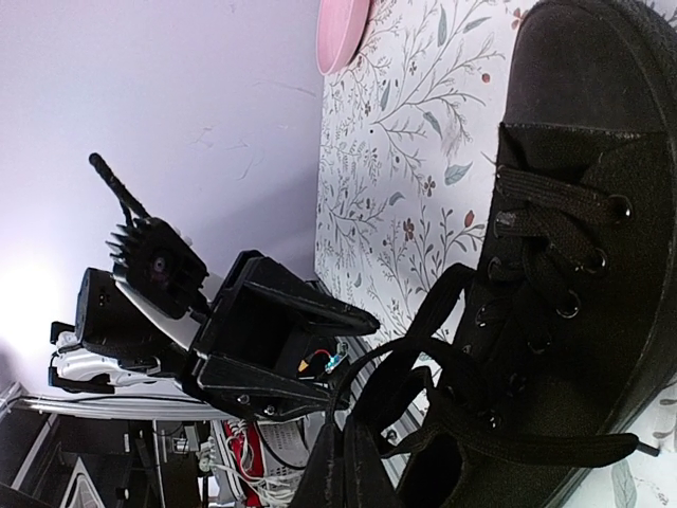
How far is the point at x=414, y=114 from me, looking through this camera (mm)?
approximately 268 mm
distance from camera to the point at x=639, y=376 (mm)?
approximately 74 mm
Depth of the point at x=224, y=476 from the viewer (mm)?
approximately 706 mm
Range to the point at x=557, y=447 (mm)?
approximately 73 mm
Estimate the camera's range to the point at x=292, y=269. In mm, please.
approximately 710 mm
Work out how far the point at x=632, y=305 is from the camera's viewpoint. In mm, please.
approximately 75 mm
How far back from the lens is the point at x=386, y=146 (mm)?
approximately 323 mm
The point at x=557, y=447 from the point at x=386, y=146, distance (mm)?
approximately 291 mm
